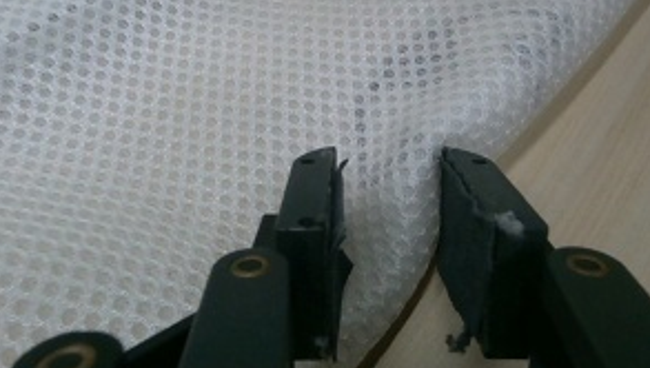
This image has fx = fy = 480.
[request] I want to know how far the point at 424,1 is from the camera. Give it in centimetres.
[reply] 14.7 centimetres
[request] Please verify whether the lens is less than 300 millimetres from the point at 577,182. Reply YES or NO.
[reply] YES
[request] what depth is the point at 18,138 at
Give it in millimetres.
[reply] 120 millimetres
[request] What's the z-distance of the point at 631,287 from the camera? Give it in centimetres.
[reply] 6.1 centimetres
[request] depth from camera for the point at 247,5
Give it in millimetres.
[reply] 145 millimetres
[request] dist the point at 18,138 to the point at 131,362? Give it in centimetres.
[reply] 8.2 centimetres
